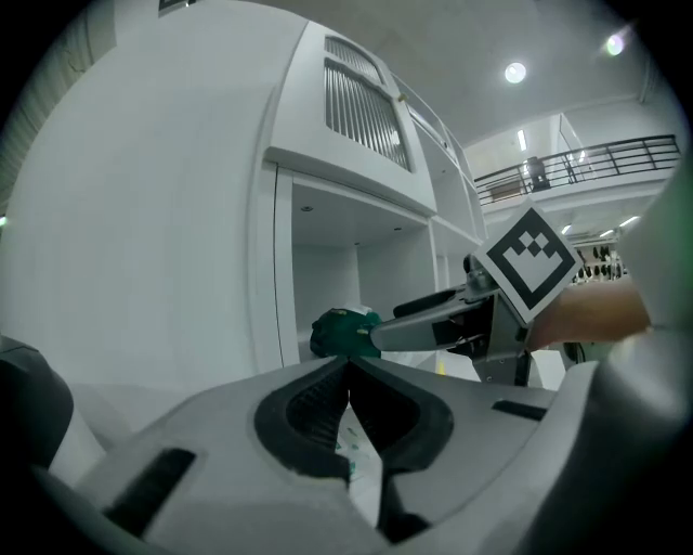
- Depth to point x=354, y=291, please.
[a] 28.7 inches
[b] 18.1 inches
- b
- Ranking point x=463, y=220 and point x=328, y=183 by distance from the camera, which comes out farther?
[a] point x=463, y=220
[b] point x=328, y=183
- a
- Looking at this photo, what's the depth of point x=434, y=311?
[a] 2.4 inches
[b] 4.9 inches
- b
